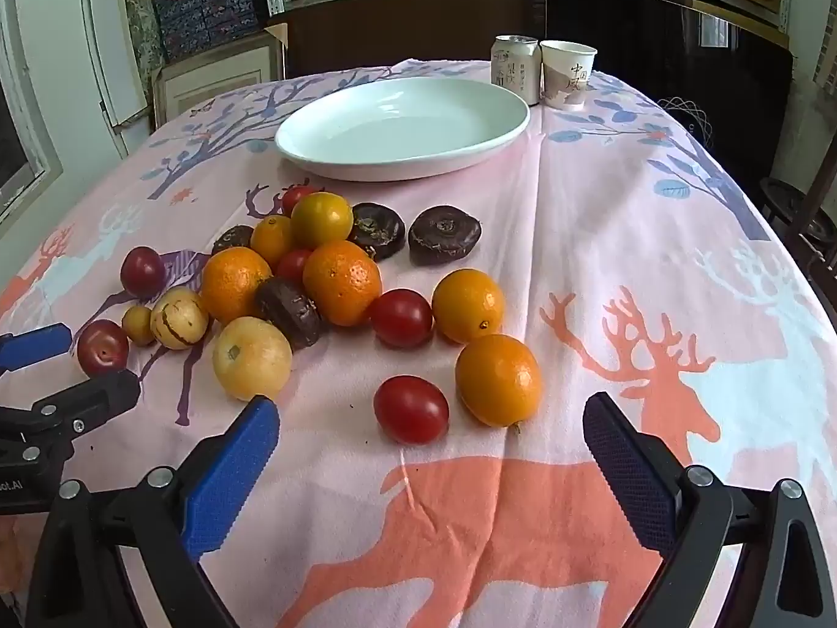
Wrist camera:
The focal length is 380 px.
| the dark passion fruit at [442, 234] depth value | 23.0cm |
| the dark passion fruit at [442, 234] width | 4.6cm |
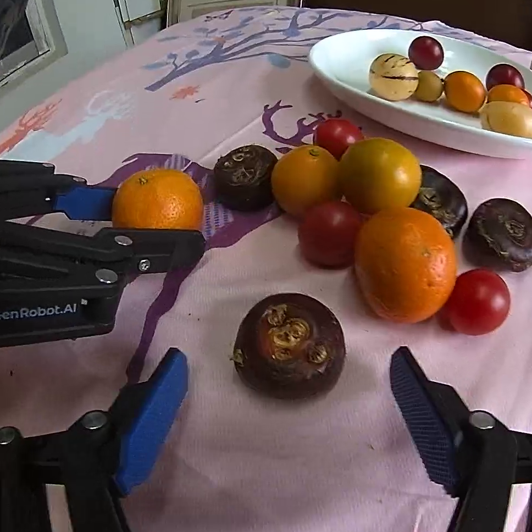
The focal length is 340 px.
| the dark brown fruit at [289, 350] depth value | 11.4cm |
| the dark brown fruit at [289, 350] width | 4.0cm |
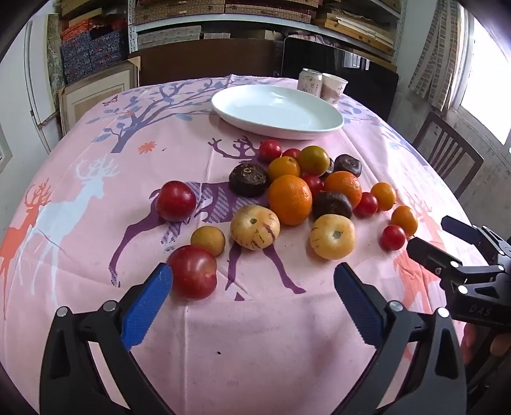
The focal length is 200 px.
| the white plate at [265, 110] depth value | 36.7cm |
